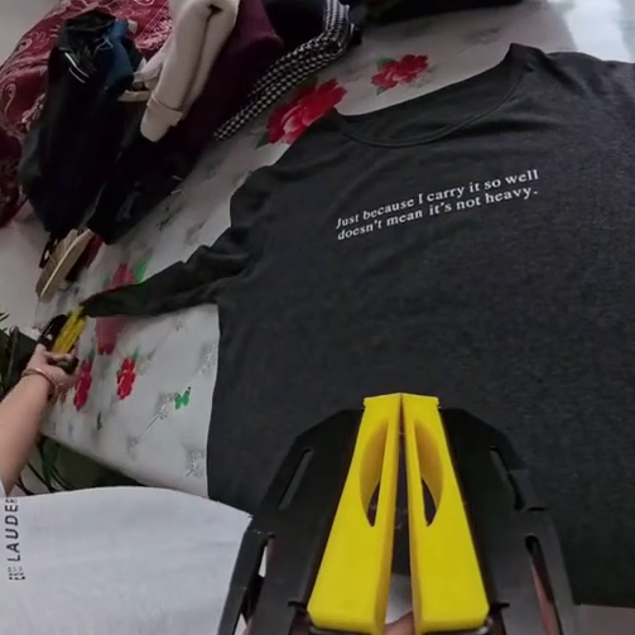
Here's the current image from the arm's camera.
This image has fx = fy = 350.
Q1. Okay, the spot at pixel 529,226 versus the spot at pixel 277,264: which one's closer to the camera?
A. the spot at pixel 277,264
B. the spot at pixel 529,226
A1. B

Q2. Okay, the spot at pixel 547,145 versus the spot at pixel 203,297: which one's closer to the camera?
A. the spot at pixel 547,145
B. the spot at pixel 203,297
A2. A

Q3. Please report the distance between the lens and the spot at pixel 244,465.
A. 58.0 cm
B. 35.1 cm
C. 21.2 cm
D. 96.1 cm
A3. B

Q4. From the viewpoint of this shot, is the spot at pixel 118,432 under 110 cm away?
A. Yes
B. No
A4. A

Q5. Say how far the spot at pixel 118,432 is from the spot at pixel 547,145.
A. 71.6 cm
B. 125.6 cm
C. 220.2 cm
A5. A

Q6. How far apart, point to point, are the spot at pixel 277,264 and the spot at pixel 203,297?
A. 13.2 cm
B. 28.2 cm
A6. A

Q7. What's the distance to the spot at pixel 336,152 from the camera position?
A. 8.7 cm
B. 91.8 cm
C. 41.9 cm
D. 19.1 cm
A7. C

